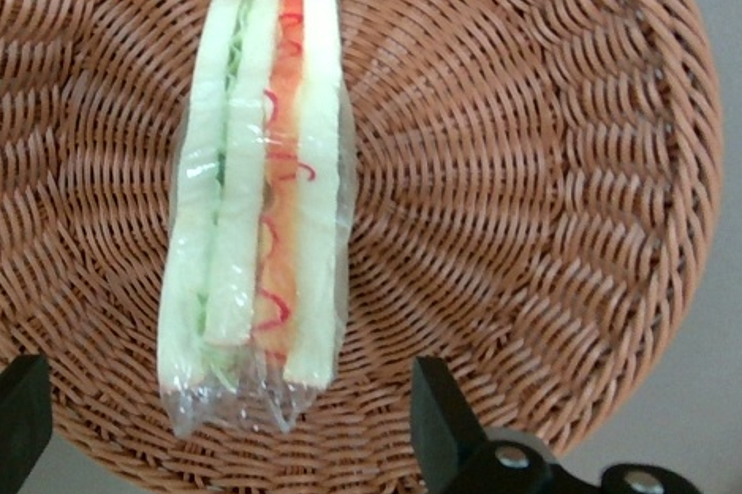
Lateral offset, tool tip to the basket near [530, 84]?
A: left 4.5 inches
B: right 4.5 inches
B
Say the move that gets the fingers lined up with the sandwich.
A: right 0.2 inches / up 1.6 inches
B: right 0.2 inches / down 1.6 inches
A
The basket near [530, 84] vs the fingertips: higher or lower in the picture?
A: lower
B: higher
B
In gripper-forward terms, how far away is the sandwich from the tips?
0.8 inches.
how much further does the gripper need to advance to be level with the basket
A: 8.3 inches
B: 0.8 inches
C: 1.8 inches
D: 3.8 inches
D
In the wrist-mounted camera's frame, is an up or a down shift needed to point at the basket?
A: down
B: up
B
